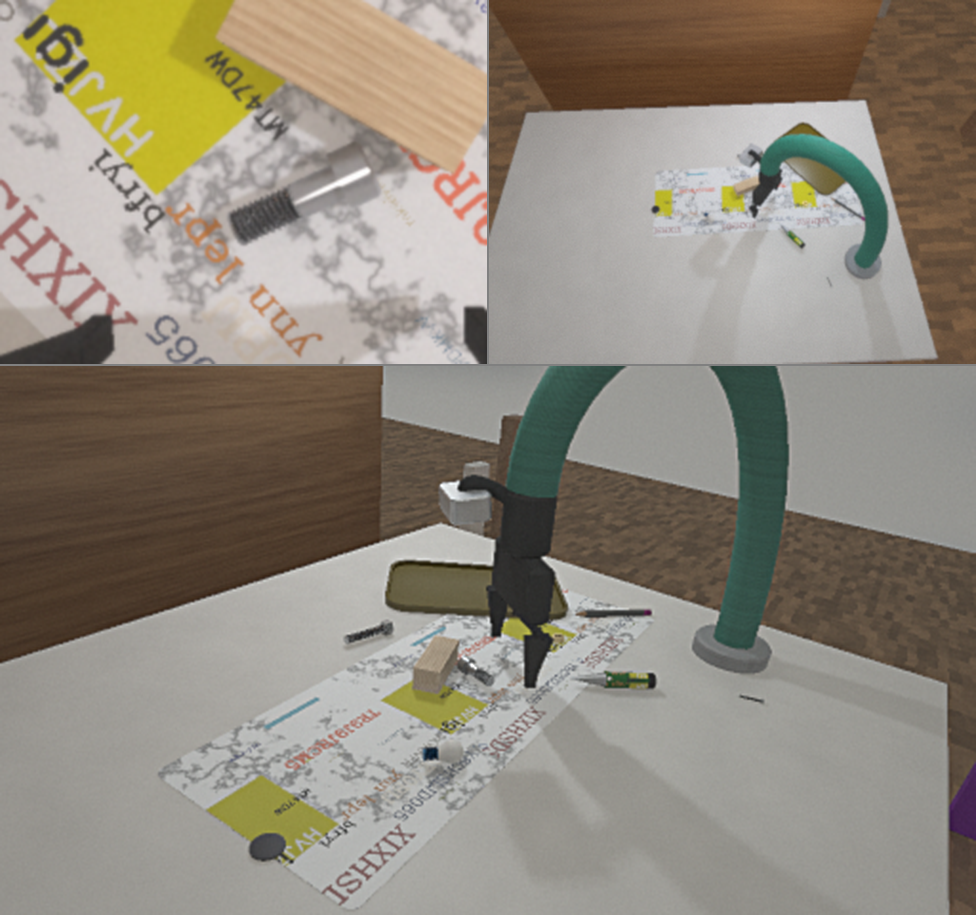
<question>Estimate how far pixel (182, 58) lies from the block at (358, 60) in the physical scene.
[1] 2.3 in
[2] 3.7 in</question>
<answer>1</answer>
<question>Which is the more distant of the block at (358, 60) and pixel (211, 335)?
[1] pixel (211, 335)
[2] the block at (358, 60)</question>
<answer>1</answer>
<question>how far pixel (288, 276) from the bolt at (309, 195)
[1] 1.3 in
[2] 1.9 in</question>
<answer>1</answer>
<question>How far away does the bolt at (309, 195) sit from the point where this was shot?
[1] 4.2 in
[2] 6.2 in
[3] 1.9 in
[4] 2.8 in</question>
<answer>2</answer>
